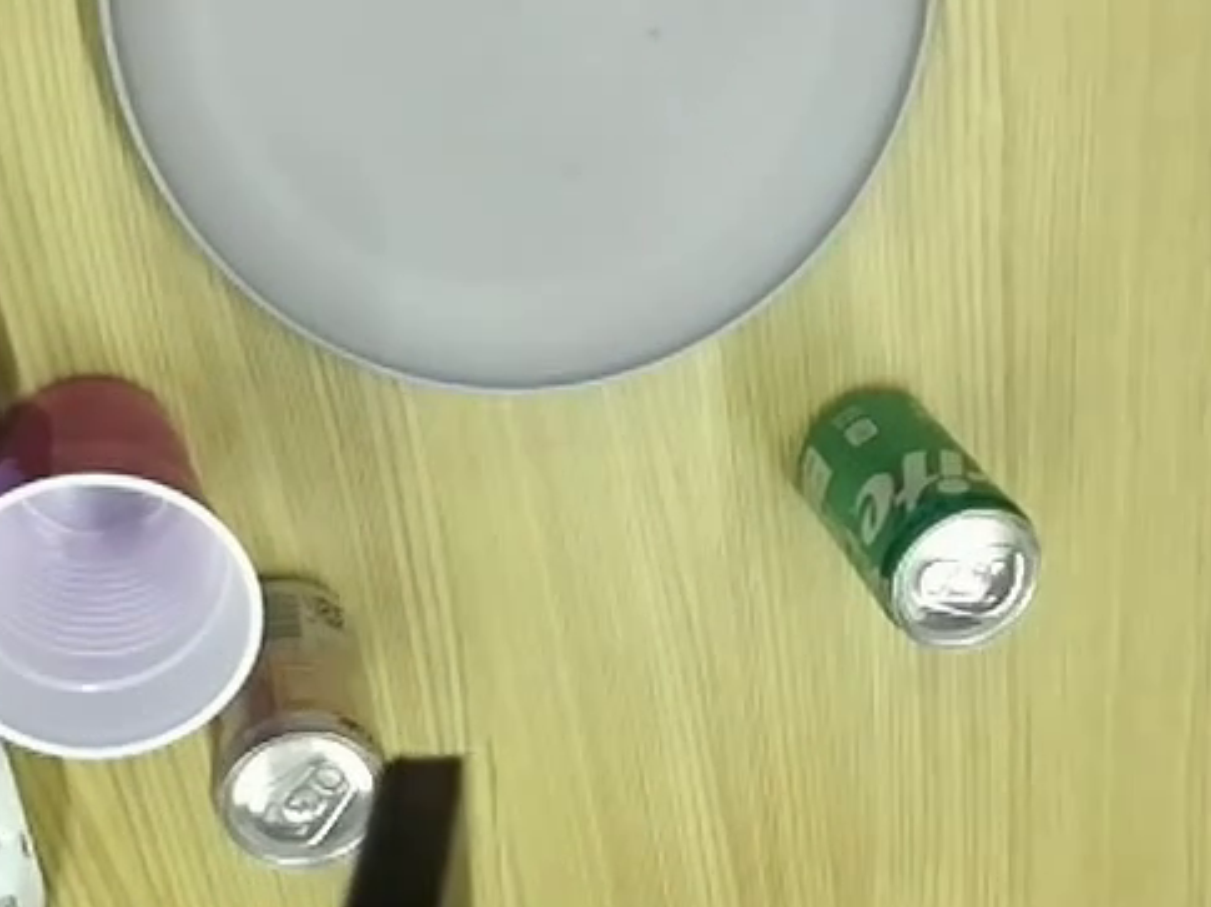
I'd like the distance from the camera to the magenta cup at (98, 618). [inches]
Looks like 23.2 inches.

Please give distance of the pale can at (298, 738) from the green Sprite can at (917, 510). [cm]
I'd say 21.4 centimeters.

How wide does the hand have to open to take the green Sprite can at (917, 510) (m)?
Just about 0.055 meters.

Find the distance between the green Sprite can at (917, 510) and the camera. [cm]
About 60.2 centimeters.

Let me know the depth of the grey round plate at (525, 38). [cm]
Approximately 58.6 centimeters.

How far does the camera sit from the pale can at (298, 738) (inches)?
22.5 inches or so.

